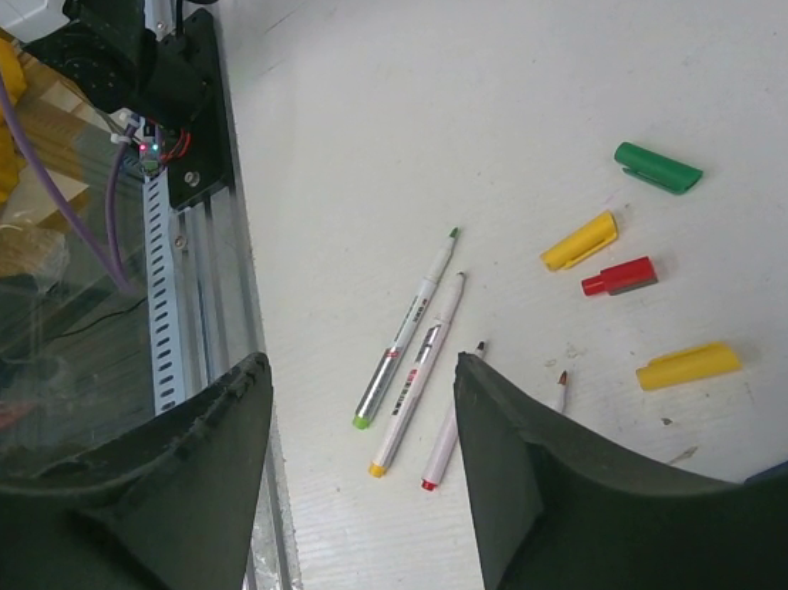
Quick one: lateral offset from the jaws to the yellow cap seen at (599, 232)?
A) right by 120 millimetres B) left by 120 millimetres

A

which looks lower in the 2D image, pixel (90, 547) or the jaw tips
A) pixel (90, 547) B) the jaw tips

A

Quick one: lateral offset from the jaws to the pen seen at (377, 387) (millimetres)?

right by 6 millimetres

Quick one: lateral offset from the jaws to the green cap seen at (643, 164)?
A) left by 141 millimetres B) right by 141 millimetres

B

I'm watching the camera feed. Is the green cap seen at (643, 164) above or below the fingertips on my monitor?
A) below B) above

B

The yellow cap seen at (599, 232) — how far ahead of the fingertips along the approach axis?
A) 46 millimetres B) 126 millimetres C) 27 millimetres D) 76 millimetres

B

